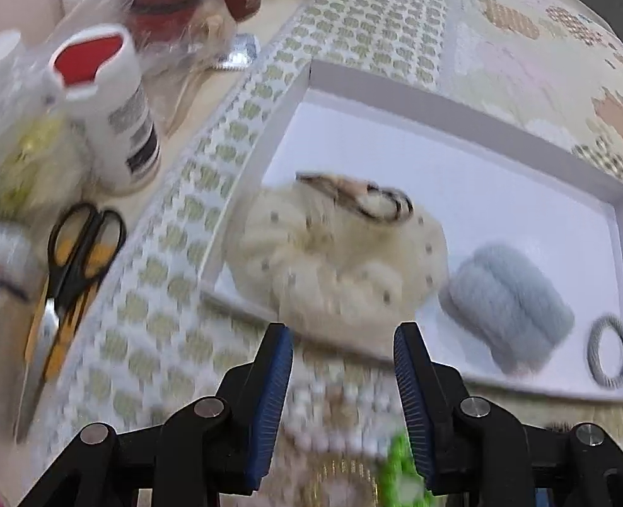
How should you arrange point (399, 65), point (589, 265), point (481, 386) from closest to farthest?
point (481, 386) → point (589, 265) → point (399, 65)

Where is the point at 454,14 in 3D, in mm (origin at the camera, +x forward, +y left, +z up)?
(420, -185, 317)

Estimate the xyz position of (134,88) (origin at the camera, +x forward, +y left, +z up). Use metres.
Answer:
(0.193, 0.104, 0.093)

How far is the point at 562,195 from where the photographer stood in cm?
29.8

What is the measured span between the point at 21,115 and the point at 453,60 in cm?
40.6

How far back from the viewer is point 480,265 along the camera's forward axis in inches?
8.49

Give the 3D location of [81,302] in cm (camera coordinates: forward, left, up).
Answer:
(21.4, 14.6, -3.2)

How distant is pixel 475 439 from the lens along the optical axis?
68 millimetres

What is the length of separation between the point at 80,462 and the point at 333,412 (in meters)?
0.17

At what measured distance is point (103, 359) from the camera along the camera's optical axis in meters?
0.20

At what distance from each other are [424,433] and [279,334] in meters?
0.05

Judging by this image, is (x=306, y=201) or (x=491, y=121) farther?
(x=491, y=121)

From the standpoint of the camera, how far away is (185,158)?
26.6 centimetres

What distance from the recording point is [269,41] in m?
0.34

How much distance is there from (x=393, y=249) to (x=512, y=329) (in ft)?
0.28

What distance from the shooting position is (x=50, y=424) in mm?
177

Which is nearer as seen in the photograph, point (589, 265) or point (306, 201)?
point (306, 201)

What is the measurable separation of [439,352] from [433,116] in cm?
19.3

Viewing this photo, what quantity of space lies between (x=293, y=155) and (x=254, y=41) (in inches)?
6.31

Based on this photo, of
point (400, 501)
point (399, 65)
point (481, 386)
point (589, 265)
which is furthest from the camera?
point (399, 65)

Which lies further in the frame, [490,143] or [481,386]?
[490,143]

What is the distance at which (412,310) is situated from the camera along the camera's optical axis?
0.22m

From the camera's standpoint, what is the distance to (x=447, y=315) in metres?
0.23
